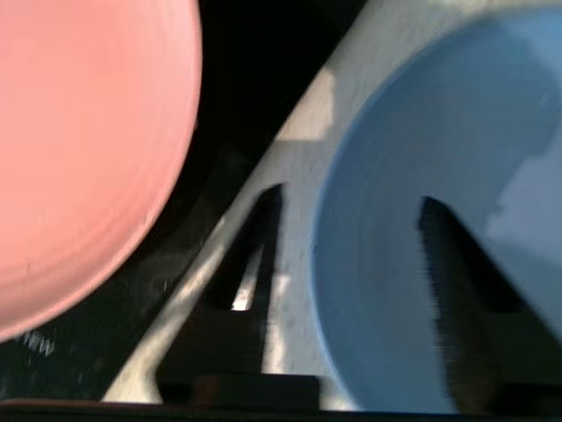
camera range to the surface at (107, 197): 14.6 centimetres
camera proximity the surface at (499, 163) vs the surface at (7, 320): The surface at (7, 320)
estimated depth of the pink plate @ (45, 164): 14.6 centimetres
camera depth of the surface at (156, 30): 13.7 centimetres
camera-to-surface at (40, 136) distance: 14.6 centimetres
